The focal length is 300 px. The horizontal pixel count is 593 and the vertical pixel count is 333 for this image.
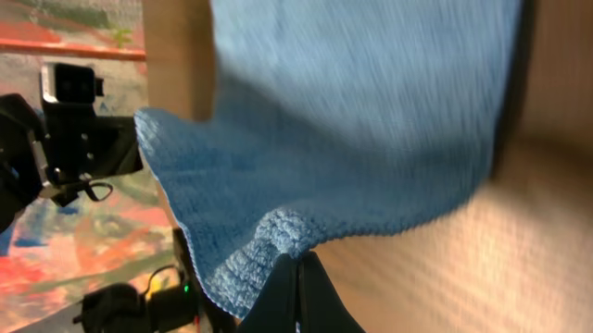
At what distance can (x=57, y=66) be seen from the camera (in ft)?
1.03

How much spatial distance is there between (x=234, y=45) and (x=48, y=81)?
0.699ft

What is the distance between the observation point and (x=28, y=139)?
0.34m

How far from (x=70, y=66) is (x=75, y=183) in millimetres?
128

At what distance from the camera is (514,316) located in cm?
10.5

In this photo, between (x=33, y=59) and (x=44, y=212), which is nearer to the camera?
(x=33, y=59)

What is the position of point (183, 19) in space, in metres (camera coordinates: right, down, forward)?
(-0.157, -0.208, 0.428)

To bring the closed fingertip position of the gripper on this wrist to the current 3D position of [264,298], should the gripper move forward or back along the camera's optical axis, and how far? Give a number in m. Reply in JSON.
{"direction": "back", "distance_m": 0.030}

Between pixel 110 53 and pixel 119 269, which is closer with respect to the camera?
pixel 110 53

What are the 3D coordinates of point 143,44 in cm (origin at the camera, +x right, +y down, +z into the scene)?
(-52.9, -42.3, 104.9)

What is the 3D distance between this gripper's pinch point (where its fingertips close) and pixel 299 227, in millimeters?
15

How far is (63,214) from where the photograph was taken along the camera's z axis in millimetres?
1079

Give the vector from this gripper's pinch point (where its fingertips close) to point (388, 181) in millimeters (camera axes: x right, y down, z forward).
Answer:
(45, -27, 47)

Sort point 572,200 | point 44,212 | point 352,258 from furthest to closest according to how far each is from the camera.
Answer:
point 44,212
point 352,258
point 572,200

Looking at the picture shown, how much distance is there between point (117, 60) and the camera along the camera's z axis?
3.384ft

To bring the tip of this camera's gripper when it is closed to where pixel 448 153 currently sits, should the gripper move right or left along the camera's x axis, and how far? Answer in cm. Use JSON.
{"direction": "right", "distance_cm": 6.1}

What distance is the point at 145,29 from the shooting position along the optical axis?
2.458ft

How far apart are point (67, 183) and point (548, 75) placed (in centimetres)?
38.3

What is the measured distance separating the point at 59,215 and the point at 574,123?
136.9cm

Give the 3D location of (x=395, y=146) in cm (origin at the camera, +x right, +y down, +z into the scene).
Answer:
(4.6, -0.8, 13.7)

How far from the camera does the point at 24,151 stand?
345 mm

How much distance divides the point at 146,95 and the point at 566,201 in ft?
3.99

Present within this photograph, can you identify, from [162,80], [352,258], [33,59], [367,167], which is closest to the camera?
[367,167]

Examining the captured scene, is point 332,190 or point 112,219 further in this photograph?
point 112,219

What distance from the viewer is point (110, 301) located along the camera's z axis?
0.41 meters

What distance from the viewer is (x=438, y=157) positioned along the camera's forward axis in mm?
120

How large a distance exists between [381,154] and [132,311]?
0.43m
